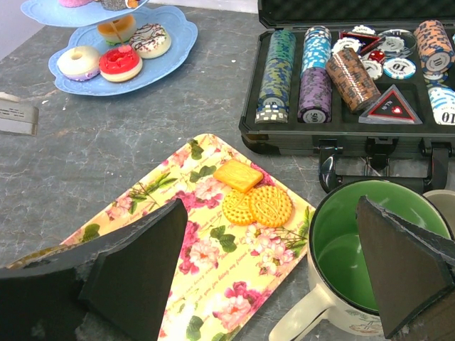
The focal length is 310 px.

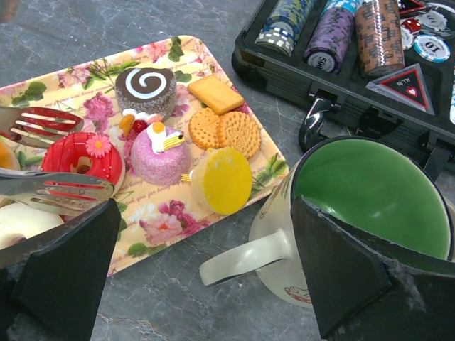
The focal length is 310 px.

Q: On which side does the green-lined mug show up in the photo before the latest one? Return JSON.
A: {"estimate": "right"}
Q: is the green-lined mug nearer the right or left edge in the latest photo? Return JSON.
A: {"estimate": "right"}
